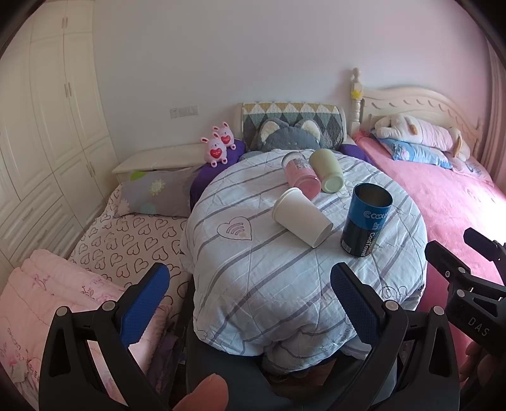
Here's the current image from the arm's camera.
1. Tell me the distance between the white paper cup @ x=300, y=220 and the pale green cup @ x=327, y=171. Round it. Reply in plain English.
The Euclidean distance from the white paper cup @ x=300, y=220 to the pale green cup @ x=327, y=171 measures 18cm.
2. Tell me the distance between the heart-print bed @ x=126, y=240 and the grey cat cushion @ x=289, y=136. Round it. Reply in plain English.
The Euclidean distance from the heart-print bed @ x=126, y=240 to the grey cat cushion @ x=289, y=136 measures 112cm.
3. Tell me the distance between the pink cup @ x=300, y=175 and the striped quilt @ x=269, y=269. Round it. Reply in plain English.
The Euclidean distance from the pink cup @ x=300, y=175 to the striped quilt @ x=269, y=269 measures 21cm.
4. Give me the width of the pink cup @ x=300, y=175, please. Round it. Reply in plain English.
A grasp on the pink cup @ x=300, y=175 requires a jaw opening of about 6cm.
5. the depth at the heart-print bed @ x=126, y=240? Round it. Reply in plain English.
The estimated depth of the heart-print bed @ x=126, y=240 from the camera is 96cm.
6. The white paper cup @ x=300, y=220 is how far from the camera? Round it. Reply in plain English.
The distance between the camera and the white paper cup @ x=300, y=220 comes out to 31cm.
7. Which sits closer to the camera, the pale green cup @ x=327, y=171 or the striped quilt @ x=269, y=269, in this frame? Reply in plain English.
In the depth comparison of the pale green cup @ x=327, y=171 and the striped quilt @ x=269, y=269, the closer one is the striped quilt.
